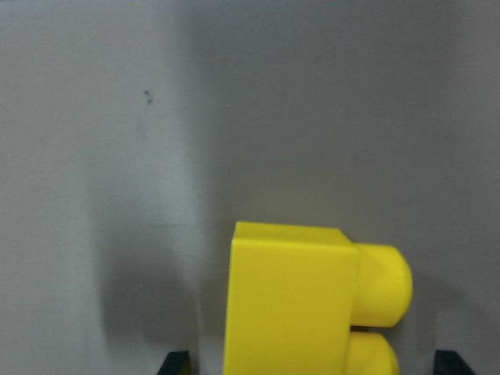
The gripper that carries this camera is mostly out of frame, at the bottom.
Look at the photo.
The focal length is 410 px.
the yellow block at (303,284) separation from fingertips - 5.2 cm
